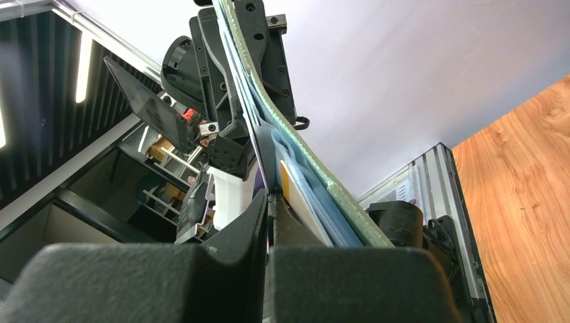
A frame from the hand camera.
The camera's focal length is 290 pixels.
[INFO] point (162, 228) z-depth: 421.8 centimetres
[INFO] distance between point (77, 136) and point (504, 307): 442.6 centimetres
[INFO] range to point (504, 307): 34.1 centimetres
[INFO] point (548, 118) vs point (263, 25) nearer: point (263, 25)
